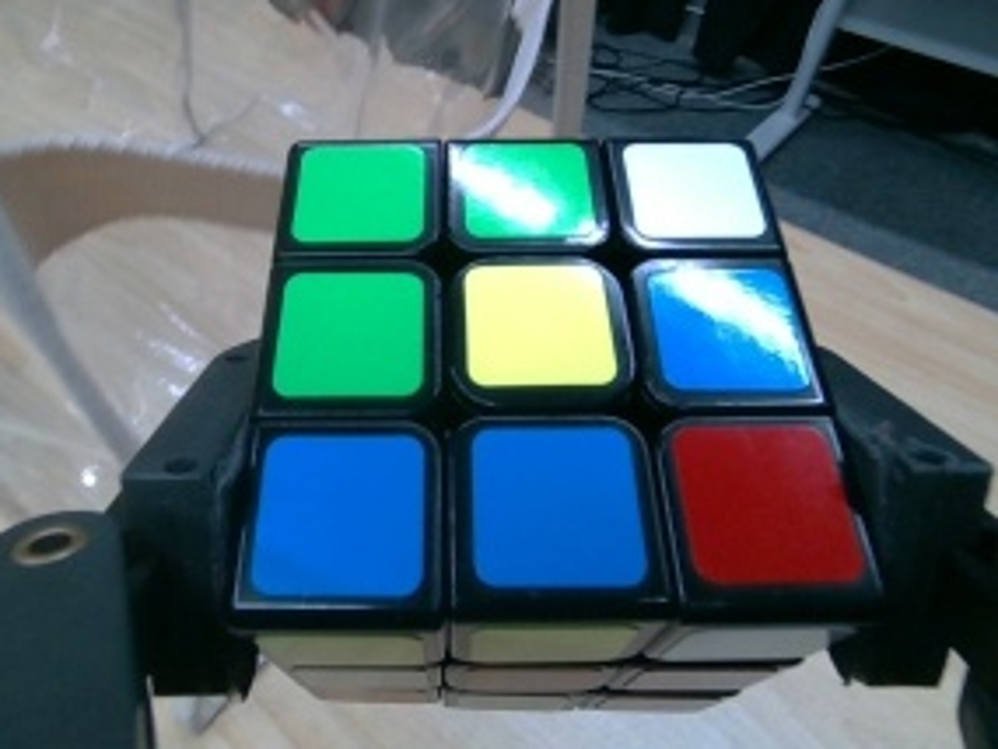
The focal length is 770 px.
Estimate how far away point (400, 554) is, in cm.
6.9
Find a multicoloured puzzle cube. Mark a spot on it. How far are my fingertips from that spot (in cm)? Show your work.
Where the fingertips would meet: pixel (514, 374), depth ≈ 11.2 cm
Multicoloured puzzle cube: pixel (555, 530), depth ≈ 7.0 cm
Ahead = object depth - fingertip depth = 7.0 - 11.2 = -4.2 cm
Right of the fingertips ≈ 0.0 cm
Down from the fingertips ≈ 1.2 cm
Total distance = √(ahead² + right² + down²) = √((-4.2)² + 0.0² + 1.2²) = 4.4 cm
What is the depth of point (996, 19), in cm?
151.4
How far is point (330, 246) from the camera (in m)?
0.087
